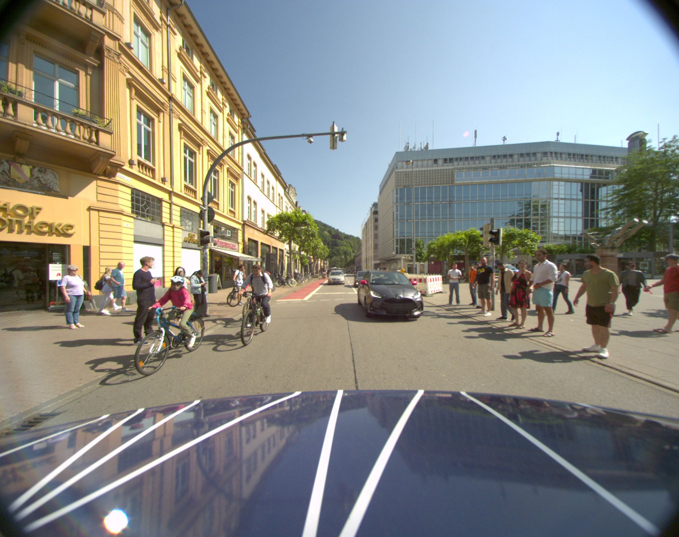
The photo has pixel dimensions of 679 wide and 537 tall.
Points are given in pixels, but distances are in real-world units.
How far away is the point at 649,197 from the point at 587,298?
198 ft

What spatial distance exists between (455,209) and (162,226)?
59.0m

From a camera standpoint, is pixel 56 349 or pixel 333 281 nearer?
pixel 56 349

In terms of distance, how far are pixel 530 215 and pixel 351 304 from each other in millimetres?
63400

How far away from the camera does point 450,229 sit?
2266 inches

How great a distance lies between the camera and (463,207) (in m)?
56.6

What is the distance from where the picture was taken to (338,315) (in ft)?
27.2

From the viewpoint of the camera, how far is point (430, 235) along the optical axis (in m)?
58.0

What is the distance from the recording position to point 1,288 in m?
10.1

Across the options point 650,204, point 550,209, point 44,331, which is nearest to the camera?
point 44,331

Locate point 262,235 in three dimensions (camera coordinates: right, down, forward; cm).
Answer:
(-895, -410, 2735)

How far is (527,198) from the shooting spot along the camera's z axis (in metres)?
54.6

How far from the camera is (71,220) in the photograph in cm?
853

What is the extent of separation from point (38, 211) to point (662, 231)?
2575 inches

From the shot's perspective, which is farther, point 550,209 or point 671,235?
point 550,209

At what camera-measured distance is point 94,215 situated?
9.02 metres

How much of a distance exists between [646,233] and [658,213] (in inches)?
181

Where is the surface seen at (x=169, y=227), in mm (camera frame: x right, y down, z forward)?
(-9003, -2278, 12557)

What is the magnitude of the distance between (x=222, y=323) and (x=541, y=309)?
28.3ft

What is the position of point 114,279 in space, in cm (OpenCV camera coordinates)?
(-753, 28, 794)

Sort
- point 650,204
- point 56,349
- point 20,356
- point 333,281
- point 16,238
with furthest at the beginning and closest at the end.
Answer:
point 650,204 → point 333,281 → point 16,238 → point 56,349 → point 20,356

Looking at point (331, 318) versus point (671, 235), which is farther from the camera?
point (671, 235)

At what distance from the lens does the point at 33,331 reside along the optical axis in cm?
631
